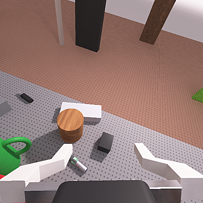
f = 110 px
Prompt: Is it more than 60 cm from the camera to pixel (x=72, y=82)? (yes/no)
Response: Yes

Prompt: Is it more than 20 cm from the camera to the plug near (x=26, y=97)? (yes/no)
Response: Yes

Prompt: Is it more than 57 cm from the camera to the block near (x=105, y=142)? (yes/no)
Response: No

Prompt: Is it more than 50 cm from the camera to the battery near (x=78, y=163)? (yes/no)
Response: No

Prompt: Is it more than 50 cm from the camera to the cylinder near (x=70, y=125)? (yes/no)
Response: No

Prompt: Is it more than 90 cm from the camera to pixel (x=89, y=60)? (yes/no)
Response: Yes

